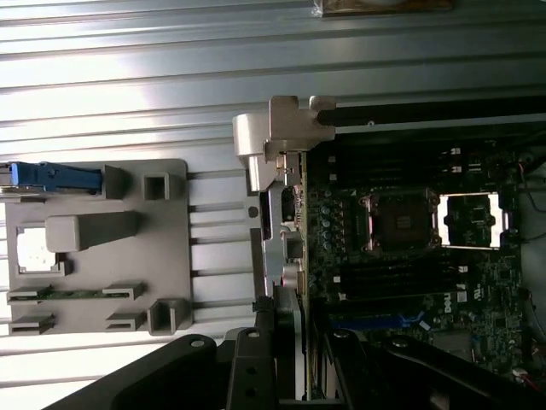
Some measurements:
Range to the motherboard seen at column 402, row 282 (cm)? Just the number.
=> 39.4
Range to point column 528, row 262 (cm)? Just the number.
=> 41.5
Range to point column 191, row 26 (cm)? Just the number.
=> 40.4
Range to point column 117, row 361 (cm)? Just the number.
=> 41.6
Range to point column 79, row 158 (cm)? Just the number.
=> 40.8
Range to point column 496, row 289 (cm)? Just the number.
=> 40.2
